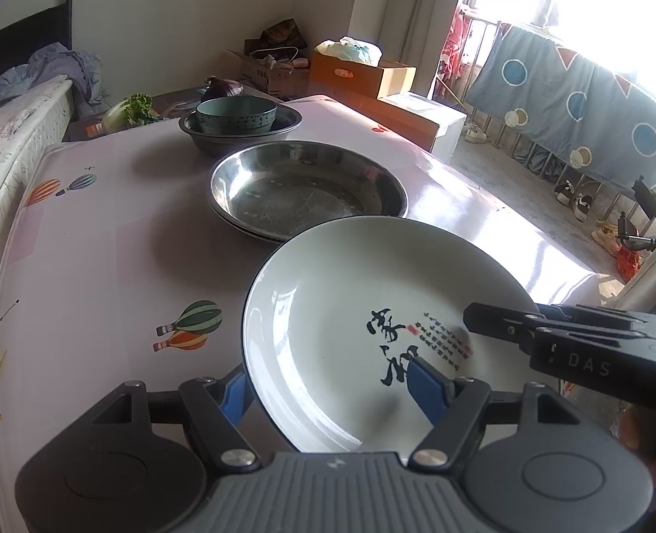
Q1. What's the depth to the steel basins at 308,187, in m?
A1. 0.357 m

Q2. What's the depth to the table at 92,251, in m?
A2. 0.252 m

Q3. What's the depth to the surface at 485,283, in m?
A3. 0.199 m

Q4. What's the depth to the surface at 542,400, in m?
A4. 0.073 m

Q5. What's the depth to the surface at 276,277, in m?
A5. 0.173 m

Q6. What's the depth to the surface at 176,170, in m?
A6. 0.368 m

